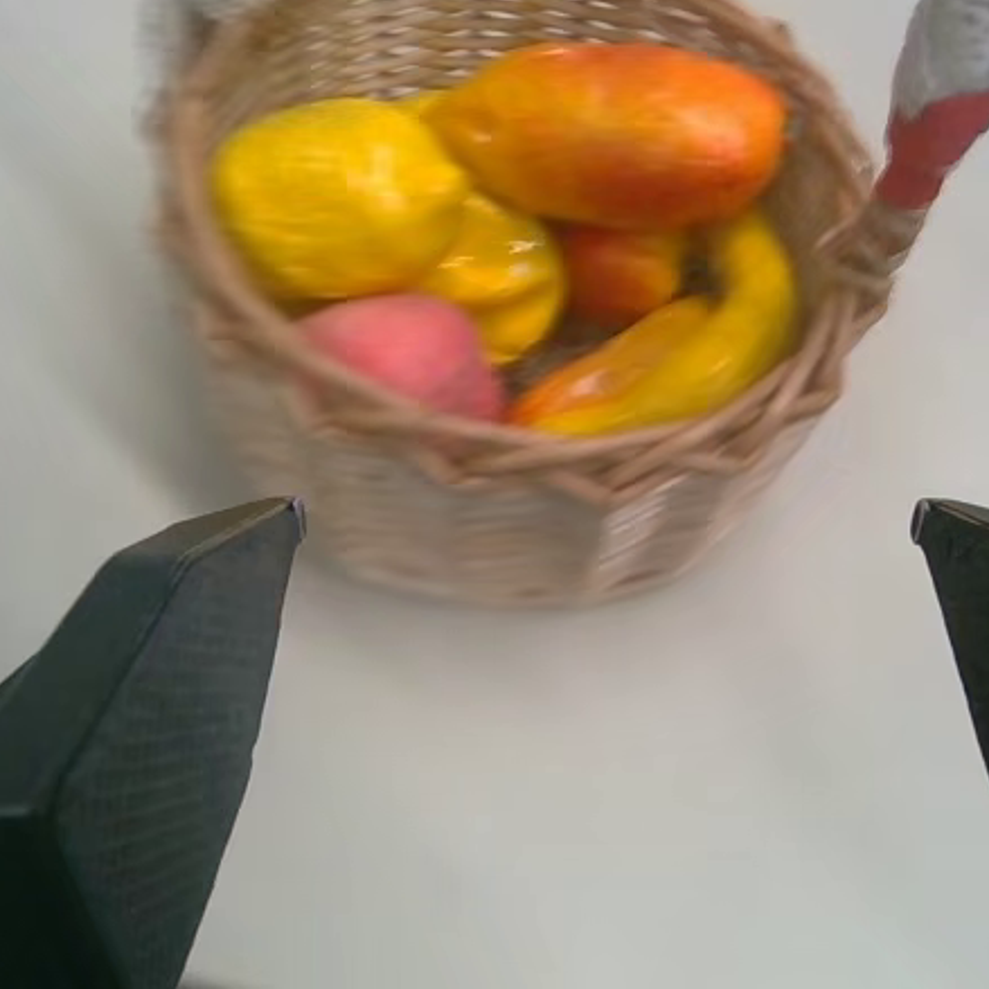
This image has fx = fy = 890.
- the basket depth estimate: 207 mm
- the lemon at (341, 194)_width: 66 mm
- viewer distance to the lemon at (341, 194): 222 mm
